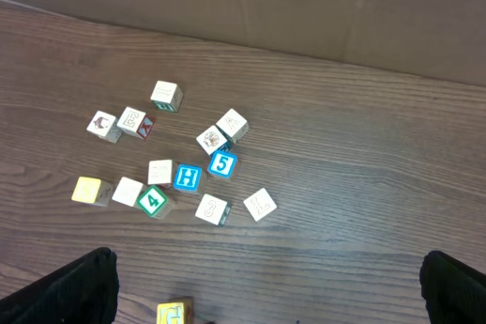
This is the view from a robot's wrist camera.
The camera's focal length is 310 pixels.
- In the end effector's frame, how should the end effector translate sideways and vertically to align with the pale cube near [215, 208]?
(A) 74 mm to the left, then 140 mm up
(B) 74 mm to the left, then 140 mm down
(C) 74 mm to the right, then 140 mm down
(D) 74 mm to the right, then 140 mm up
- B
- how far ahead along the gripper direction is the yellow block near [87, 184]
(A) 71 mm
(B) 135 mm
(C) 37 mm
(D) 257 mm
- D
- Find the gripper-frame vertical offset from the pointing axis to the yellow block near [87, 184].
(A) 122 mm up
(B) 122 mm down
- B
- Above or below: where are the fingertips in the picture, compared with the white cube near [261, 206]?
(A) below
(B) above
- A
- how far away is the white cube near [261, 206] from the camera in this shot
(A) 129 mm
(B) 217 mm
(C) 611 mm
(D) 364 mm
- D
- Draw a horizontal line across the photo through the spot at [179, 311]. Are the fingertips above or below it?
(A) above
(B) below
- A
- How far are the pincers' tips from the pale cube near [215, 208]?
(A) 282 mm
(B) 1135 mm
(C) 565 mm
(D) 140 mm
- A
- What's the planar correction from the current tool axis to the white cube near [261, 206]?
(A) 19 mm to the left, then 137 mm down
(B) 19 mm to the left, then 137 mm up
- A
